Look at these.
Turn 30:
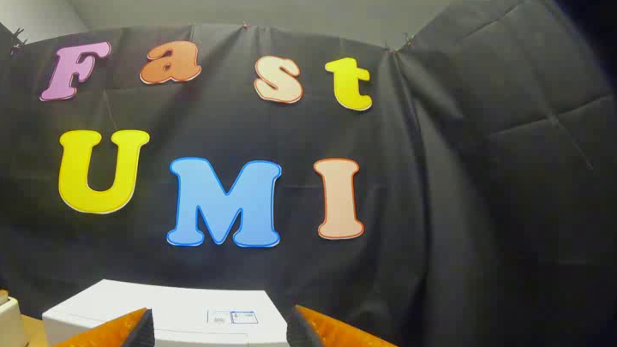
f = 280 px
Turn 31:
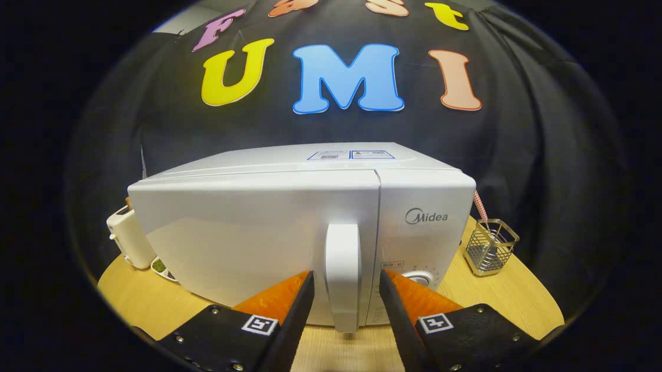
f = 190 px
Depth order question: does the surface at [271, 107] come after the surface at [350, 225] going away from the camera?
Yes
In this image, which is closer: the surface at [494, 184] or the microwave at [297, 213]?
The microwave at [297, 213]
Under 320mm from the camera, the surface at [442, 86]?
No
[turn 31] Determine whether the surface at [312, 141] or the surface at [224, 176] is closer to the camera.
The surface at [224, 176]
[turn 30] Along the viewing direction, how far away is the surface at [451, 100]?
Around 918mm
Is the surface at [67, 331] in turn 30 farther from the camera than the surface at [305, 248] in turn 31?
Yes
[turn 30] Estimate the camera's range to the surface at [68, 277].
Around 558mm
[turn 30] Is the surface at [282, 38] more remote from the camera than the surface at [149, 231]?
Yes
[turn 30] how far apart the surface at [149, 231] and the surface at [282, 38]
Around 1048mm
